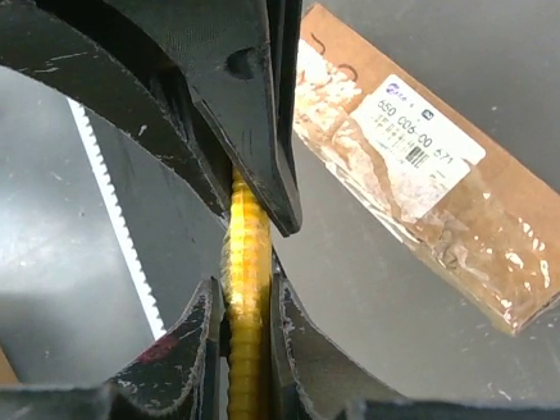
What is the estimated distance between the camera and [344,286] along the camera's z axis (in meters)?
0.384

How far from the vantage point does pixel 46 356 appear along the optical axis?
464mm

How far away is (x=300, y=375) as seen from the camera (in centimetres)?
8.0

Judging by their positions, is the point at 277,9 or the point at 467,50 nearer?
the point at 277,9

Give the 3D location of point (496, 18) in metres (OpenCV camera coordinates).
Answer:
(0.156, -0.138, 0.368)

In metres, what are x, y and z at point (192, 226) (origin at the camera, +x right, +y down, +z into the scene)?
(-0.075, 0.014, 0.427)

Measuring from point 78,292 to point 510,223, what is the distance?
1.212 feet

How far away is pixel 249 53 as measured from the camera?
0.320 feet

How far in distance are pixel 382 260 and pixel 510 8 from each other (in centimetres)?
20.3

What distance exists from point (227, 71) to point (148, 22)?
0.077ft

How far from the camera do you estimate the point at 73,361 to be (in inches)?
17.88

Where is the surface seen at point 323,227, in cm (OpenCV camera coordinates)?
(3.4, 1.4, 39.4)

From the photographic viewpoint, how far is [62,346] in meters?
0.459

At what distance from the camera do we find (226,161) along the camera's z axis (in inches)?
5.71

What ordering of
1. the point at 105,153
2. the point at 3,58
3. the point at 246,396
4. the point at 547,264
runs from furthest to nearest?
the point at 105,153 → the point at 547,264 → the point at 246,396 → the point at 3,58

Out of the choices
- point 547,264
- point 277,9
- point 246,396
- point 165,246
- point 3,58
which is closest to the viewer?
point 3,58

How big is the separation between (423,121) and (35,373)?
0.416 m

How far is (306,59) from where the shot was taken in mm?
334

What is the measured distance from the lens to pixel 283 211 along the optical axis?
151 mm

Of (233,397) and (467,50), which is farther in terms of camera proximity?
(467,50)

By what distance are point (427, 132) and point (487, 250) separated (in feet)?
0.254

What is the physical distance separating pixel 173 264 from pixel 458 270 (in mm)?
239

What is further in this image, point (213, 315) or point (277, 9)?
point (277, 9)
